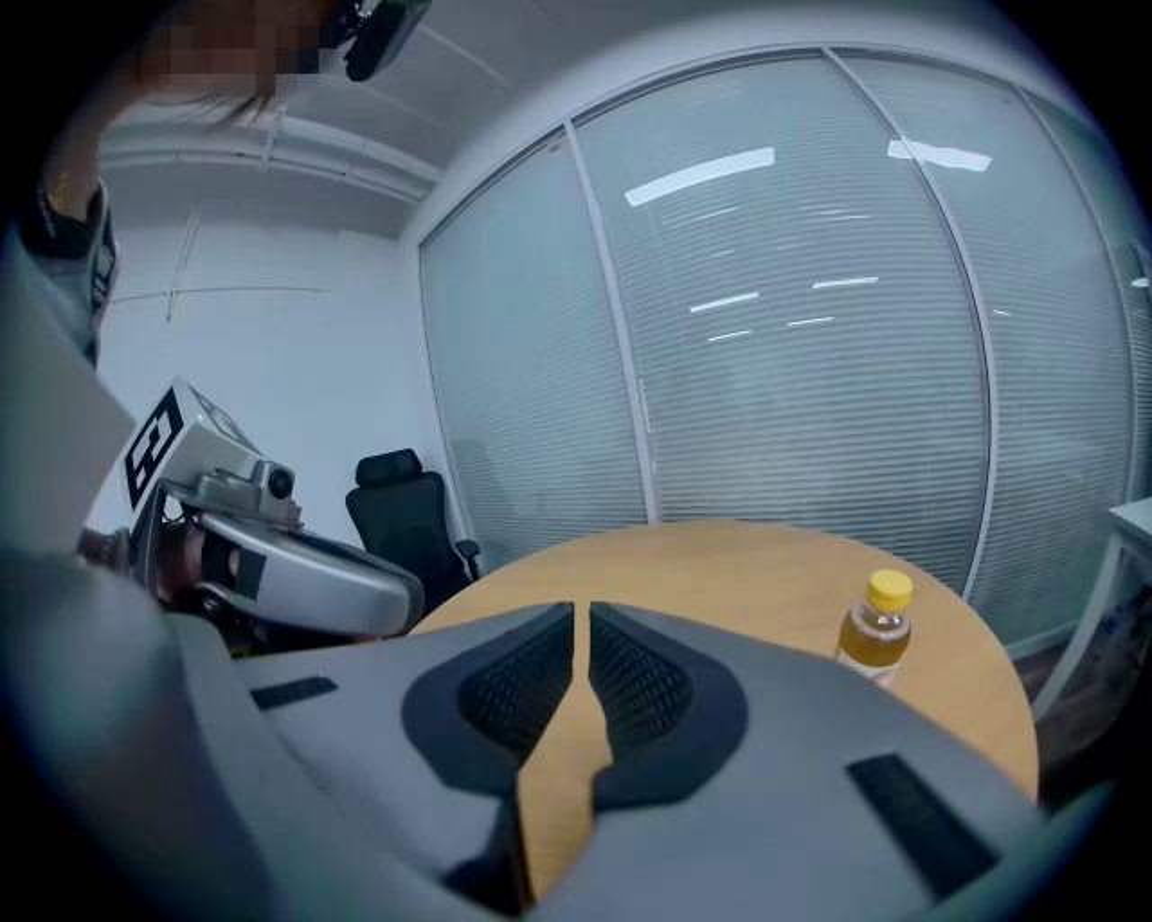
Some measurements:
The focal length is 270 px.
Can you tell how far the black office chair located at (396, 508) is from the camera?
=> 121.8 cm.
